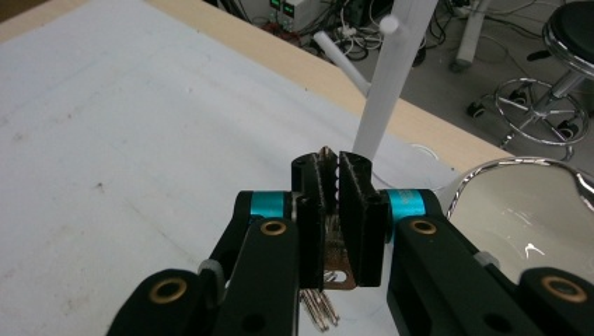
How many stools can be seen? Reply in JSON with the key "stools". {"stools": 1}
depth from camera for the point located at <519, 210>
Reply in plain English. The z-distance from the camera to the point located at <519, 210> is 25.5 cm.
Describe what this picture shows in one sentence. A black robot gripper with blue bands is over a white-covered table, with a white bowl with a silvery rim on the right and a wheeled stool on the floor behind.
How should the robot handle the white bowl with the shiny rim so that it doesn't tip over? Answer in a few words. Grip the rim gently, keep it level
